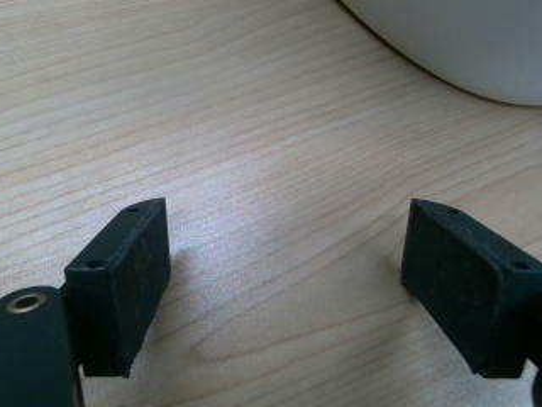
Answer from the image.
For the point at [19, 29] and the point at [283, 194], how much farther from the camera is the first in cm? Tell me briefly.
Just about 3.2 cm.
does the camera sit more than 30 cm from the point at [434, 173]
Answer yes or no.
No.
what depth is the point at [229, 356] at
(Unit: cm) Answer in a sentence.
It's about 9.4 cm away.
Okay, how far behind the point at [488, 204] does the point at [217, 65] sit in cm? Answer in a sentence.
That's about 2.5 cm.
distance from the point at [283, 194] to the point at [217, 65] in cm? Tell me briefly.
~6.5 cm
From this vantage point, how far off is the point at [292, 153] in cm? Answer in a sentence.
That's 12.7 cm.
